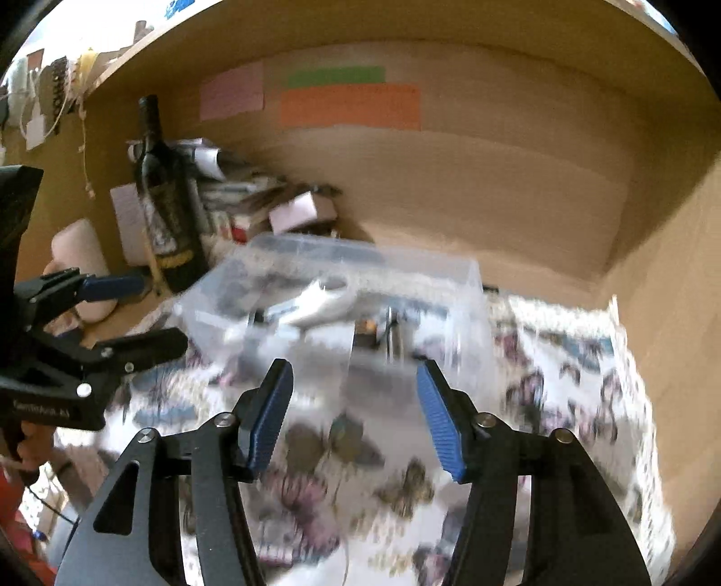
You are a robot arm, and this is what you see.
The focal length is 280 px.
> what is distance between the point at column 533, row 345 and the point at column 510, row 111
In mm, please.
287 mm
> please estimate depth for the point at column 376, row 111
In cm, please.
30.7 cm
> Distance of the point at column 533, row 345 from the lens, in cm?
26.9 cm
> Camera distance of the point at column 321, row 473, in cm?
17.3 cm
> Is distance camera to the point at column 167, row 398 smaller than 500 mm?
yes
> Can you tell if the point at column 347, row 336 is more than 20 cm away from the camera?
yes
